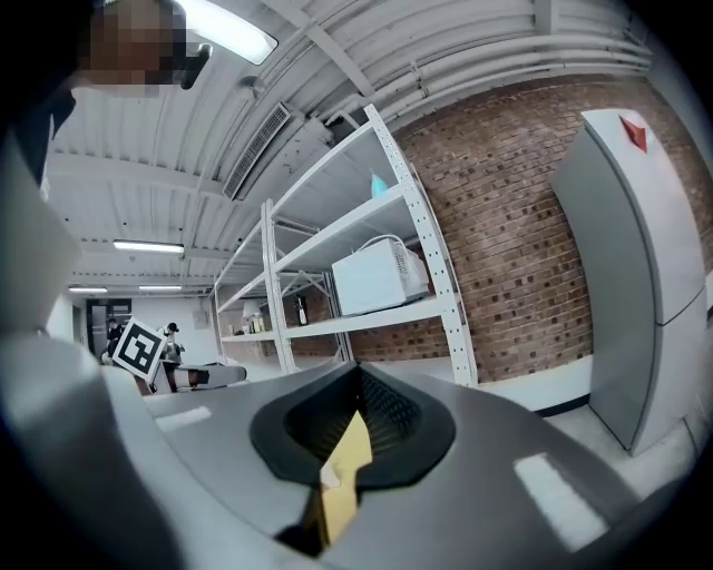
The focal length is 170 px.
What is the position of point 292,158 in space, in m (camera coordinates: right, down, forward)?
(-0.650, -1.138, 1.303)

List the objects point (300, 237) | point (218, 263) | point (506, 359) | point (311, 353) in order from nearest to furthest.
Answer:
1. point (506, 359)
2. point (300, 237)
3. point (311, 353)
4. point (218, 263)

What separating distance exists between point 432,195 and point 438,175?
6.64 inches

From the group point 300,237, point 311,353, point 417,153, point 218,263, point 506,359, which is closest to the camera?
point 506,359

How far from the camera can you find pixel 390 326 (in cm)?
124.1

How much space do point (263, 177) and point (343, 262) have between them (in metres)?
1.51

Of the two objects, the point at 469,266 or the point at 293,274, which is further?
the point at 293,274

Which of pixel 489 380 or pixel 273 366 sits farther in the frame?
pixel 273 366

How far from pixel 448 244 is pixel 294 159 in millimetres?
1539

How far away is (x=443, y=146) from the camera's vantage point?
3.301ft

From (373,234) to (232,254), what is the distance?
370.9cm

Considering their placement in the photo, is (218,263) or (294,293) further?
(218,263)

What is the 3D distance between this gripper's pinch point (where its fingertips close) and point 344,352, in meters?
1.40

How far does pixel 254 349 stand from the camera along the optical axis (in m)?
2.29

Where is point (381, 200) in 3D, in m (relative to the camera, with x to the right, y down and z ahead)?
(0.071, -0.287, 0.573)

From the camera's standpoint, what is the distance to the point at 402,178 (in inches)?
20.83

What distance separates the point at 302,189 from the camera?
36.72 inches

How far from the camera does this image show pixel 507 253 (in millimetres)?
828

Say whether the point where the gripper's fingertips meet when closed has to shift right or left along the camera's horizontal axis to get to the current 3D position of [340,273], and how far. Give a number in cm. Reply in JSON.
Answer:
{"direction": "left", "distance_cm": 8.5}

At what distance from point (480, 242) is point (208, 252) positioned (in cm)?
427.9

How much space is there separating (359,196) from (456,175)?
71.7 centimetres

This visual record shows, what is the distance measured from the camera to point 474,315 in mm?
936

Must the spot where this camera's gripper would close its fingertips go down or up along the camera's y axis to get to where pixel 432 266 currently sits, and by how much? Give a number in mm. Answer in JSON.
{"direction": "up", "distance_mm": 94}

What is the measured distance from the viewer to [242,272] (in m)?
1.91

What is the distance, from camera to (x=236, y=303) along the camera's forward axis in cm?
167.6

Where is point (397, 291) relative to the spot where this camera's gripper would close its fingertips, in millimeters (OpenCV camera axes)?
(128, -15, 464)

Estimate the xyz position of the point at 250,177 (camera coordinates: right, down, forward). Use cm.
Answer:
(-117.5, -107.9, 141.0)
